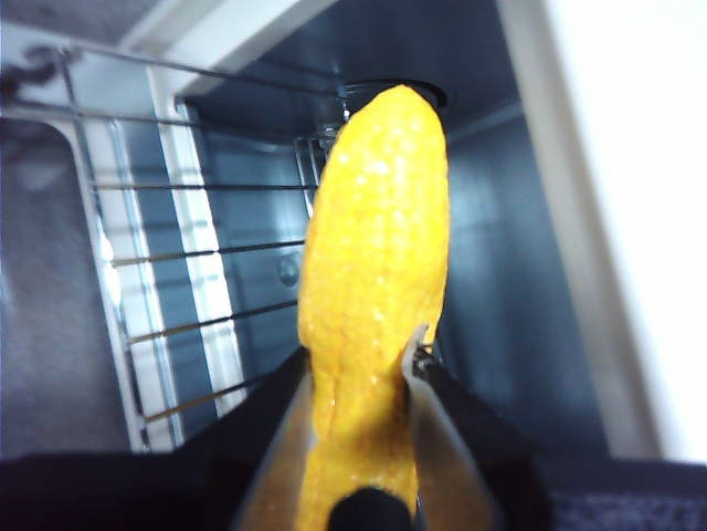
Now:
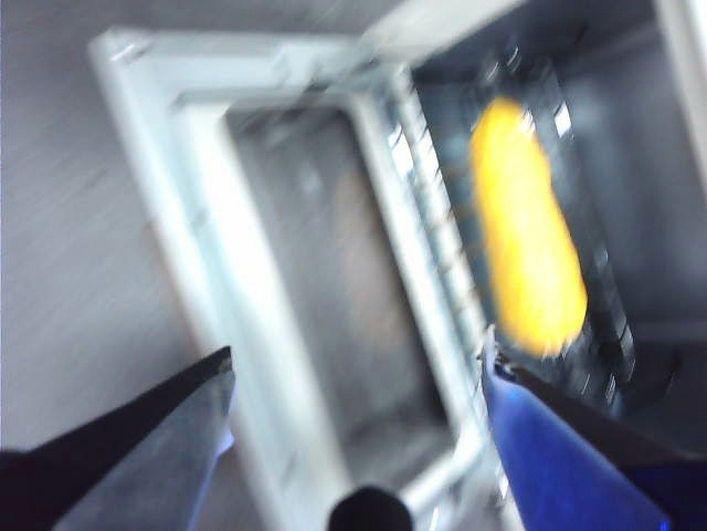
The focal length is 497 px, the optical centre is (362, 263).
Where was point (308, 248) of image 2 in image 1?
out of view
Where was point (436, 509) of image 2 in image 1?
out of view
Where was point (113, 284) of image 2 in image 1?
out of view
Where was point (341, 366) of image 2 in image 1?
out of view
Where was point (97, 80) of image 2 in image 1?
out of view
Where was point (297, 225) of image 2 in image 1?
out of view
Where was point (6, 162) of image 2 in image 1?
out of view
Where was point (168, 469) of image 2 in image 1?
on the gripper
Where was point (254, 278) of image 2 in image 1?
out of view
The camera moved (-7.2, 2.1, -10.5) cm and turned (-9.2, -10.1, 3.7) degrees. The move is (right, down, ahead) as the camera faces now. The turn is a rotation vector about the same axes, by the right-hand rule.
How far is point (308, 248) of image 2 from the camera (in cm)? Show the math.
Same point in image 1: out of view, so can't triangulate
Depth by eye ~ 29.8 cm
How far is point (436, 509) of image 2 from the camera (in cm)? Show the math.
Same point in image 1: out of view, so can't triangulate
Depth by eye ~ 33.6 cm
